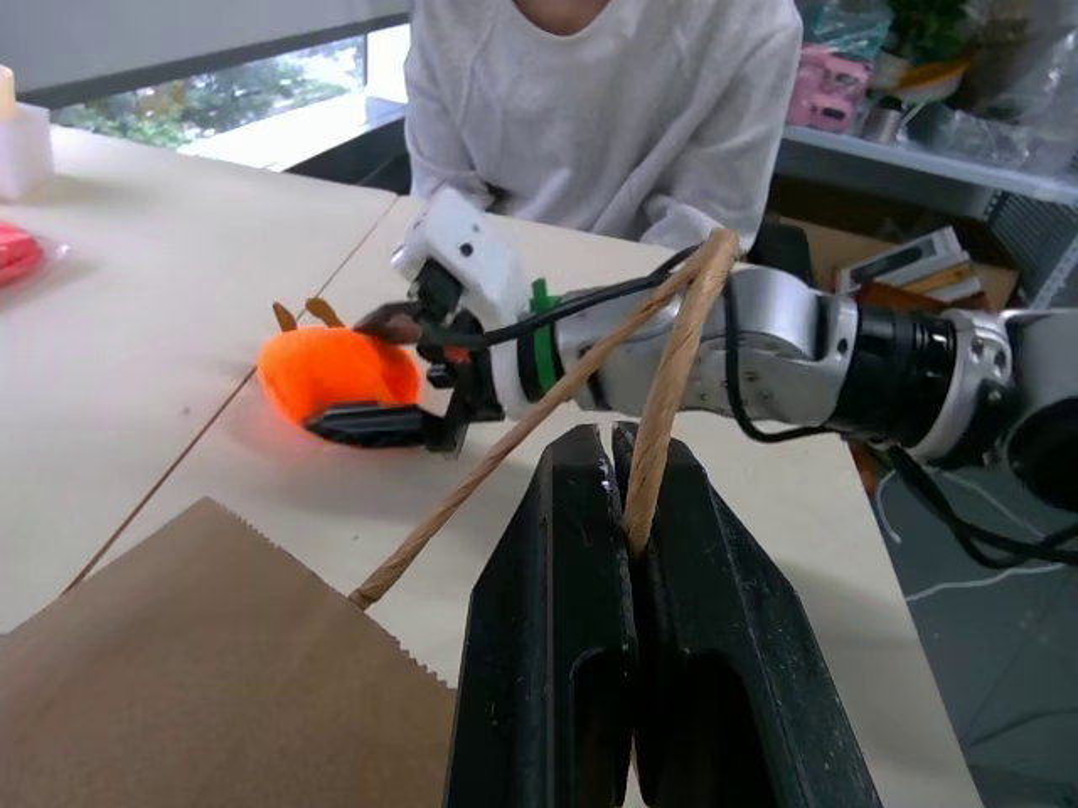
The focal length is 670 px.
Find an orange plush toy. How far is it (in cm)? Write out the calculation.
Pixel: (327, 371)
Edge pixels: (258, 371), (389, 345)
Apparent size = sqrt((389 - 258)^2 + (371 - 345)^2) = 134 px
Actual size: about 7.1 cm
Distance from the camera = focal length * actual size / apparent size = 670 * 7.1 / 134 = 35.5 cm
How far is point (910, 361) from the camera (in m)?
0.269
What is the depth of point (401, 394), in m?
0.379
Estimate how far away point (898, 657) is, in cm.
32.0
